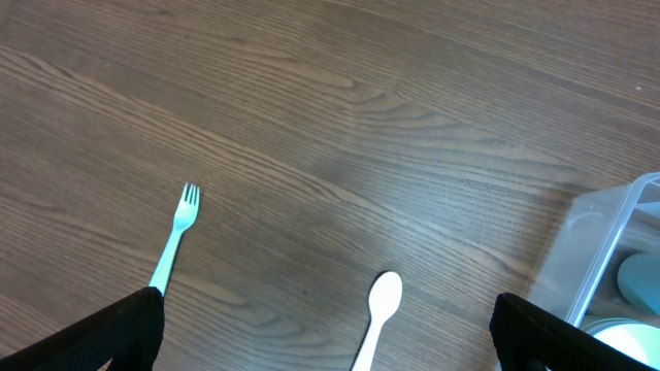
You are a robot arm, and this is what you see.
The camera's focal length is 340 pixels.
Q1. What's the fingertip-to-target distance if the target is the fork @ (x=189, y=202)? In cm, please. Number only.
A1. 33.8

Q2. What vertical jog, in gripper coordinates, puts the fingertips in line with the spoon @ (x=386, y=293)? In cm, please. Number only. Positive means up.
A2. -19.1

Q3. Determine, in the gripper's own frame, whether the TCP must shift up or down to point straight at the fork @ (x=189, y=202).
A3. down

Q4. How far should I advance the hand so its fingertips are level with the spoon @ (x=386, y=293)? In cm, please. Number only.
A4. 20.4

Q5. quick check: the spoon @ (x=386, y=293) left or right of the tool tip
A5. right

